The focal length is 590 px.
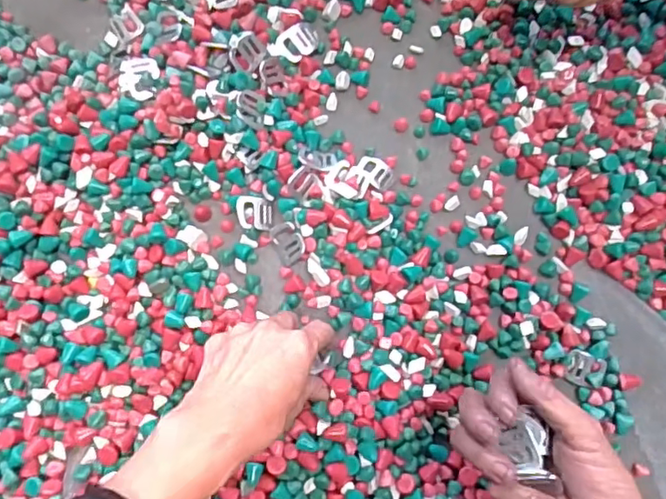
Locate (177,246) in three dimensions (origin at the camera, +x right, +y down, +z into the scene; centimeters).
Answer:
(-12.1, -0.2, 45.9)

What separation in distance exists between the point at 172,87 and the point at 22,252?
17.3cm

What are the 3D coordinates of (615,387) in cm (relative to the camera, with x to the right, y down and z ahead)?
(21.6, 10.5, 44.9)

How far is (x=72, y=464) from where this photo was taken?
1.389ft

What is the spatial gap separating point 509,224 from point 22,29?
44.8 centimetres

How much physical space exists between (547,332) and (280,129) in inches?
10.58

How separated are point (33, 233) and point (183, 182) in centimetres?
12.0

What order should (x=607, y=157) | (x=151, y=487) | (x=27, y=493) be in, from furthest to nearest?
(x=607, y=157)
(x=27, y=493)
(x=151, y=487)

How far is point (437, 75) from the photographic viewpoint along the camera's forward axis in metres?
0.50

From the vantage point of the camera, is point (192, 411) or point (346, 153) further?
point (346, 153)

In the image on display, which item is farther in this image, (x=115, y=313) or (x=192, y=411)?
(x=115, y=313)

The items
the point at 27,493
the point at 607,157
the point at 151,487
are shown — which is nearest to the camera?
the point at 151,487

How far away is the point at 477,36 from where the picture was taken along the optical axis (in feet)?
1.67

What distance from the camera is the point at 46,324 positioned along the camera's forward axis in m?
0.44

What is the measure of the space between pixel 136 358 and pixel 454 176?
0.29 meters

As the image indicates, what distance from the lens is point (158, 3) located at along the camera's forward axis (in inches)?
19.76

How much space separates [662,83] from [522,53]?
0.381 ft

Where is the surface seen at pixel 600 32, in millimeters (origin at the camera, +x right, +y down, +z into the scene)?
(232, -189, 511)

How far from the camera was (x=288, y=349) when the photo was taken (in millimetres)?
369

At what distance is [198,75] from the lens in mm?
475

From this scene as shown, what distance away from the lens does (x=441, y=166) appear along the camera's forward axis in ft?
1.61

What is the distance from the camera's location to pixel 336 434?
1.349ft

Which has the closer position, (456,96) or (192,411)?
(192,411)
